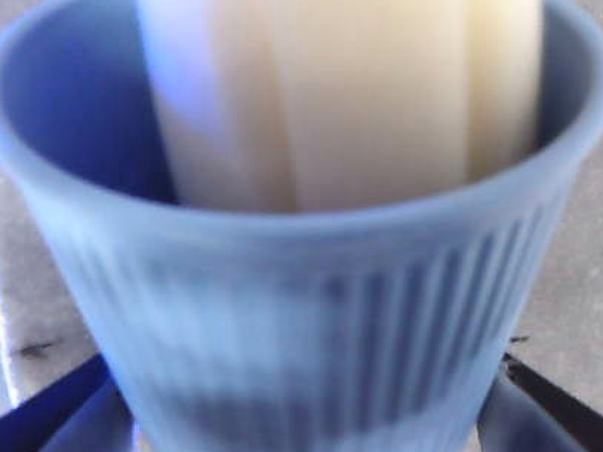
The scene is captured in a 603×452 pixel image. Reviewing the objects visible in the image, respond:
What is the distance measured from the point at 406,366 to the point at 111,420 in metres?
0.055

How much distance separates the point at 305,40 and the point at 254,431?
0.199 feet

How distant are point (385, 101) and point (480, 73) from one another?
0.051 ft

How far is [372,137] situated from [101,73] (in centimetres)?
4.4

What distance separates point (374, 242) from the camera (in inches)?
2.44

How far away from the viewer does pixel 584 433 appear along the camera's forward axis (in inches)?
3.71

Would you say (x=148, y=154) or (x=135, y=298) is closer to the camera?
(x=135, y=298)

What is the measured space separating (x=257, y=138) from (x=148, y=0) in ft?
0.091

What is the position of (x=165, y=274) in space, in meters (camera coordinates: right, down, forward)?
(-0.013, 0.005, 0.066)

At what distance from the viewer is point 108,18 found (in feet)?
0.335

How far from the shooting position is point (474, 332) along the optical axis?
0.263 feet

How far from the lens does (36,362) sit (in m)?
0.174

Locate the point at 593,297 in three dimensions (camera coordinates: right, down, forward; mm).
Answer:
(110, 27, 253)

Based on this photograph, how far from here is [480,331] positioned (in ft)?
0.266

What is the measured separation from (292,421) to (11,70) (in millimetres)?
55

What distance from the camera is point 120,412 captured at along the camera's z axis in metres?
0.112

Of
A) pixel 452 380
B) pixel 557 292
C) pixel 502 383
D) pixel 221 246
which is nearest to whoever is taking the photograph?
pixel 221 246

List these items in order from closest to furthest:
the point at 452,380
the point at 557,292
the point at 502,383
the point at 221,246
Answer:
the point at 221,246 → the point at 452,380 → the point at 502,383 → the point at 557,292

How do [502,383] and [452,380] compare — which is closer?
[452,380]

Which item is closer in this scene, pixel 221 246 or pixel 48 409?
pixel 221 246

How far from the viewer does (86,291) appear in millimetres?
77

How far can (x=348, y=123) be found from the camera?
11.1cm

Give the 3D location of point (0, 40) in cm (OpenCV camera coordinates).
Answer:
(-3.7, -2.3, 8.4)
